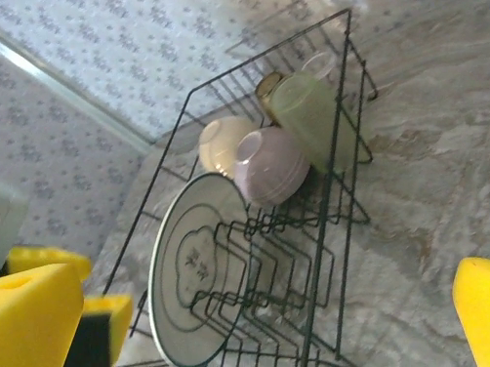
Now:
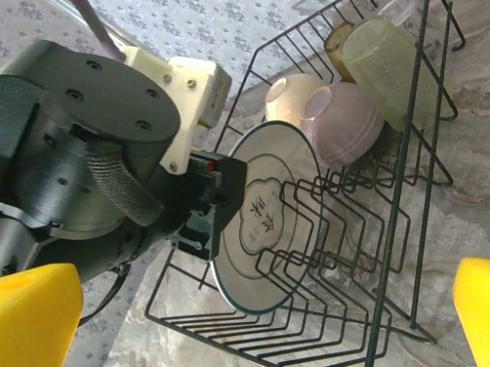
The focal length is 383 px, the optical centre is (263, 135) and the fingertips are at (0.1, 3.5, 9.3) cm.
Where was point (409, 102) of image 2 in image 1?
[331, 150]
